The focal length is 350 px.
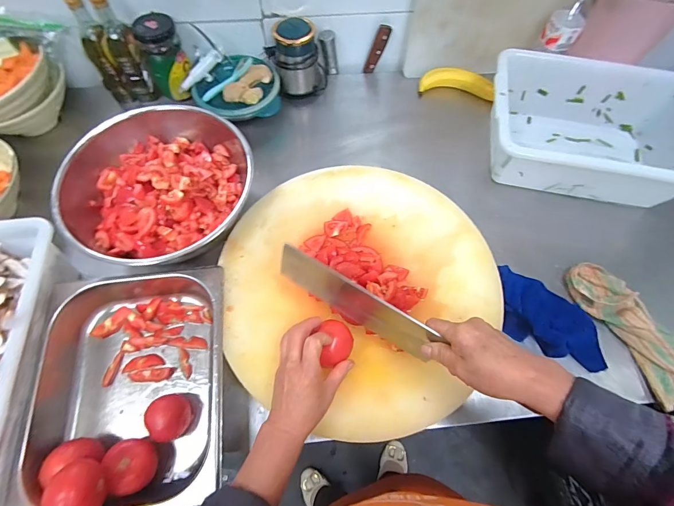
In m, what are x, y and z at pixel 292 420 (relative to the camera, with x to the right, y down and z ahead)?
(-0.053, 0.198, 0.410)

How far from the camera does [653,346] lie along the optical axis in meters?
0.55

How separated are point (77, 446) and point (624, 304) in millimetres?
858

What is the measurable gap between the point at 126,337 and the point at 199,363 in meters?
0.13

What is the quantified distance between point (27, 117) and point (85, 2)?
248 mm

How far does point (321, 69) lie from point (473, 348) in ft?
2.36

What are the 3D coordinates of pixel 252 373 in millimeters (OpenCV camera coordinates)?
(-122, 173, 499)

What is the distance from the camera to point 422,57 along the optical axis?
0.80m

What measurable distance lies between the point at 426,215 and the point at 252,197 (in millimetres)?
330

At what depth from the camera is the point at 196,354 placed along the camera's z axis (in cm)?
56.1

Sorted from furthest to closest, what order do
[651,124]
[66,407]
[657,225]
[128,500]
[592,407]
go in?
[651,124] → [657,225] → [66,407] → [128,500] → [592,407]

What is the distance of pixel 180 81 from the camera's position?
73.7 centimetres

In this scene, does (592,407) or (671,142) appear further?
(671,142)

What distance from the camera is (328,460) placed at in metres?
1.15

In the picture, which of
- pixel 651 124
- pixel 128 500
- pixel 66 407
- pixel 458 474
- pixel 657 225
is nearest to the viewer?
pixel 128 500

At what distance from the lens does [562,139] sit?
0.78 metres

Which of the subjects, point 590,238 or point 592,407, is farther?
point 590,238

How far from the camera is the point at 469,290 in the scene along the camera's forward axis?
54.7cm

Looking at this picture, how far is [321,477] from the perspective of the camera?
1.09 meters

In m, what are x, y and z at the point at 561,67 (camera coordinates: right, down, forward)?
(0.464, -0.382, 0.714)

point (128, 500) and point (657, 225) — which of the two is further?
point (657, 225)

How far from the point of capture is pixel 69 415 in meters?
0.52

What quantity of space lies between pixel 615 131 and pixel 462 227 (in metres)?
0.52
